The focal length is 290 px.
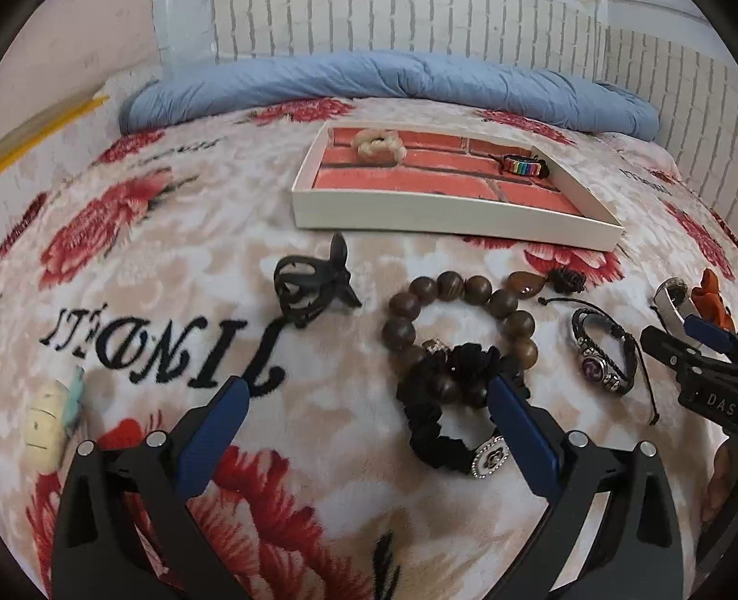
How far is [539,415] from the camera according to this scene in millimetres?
76

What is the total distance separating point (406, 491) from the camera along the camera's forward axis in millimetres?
106

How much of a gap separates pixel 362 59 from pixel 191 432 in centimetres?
89.2

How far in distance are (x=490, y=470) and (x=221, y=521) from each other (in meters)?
0.122

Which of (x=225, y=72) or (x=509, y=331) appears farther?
(x=225, y=72)

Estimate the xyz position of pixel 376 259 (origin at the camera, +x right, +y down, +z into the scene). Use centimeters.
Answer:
(0.6, -3.0, 21.2)

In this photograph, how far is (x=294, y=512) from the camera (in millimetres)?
97

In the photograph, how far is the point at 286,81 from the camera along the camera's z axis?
0.609m

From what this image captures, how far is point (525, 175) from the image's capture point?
13.44 inches

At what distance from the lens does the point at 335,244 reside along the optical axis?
167mm

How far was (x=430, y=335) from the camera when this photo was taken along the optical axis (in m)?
0.171

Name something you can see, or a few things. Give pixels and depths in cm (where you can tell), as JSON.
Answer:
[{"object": "black scrunchie", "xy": [443, 421]}, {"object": "wooden bead bracelet", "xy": [462, 317]}, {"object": "floral blanket", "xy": [187, 260], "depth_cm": 20.7}]

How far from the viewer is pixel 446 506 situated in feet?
0.330

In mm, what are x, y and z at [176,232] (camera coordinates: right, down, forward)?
(-186, -65, 233)

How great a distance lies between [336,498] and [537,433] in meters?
0.085

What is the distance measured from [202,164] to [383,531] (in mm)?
473

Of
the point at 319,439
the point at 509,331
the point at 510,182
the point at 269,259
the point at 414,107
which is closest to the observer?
the point at 319,439

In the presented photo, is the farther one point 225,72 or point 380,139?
point 225,72
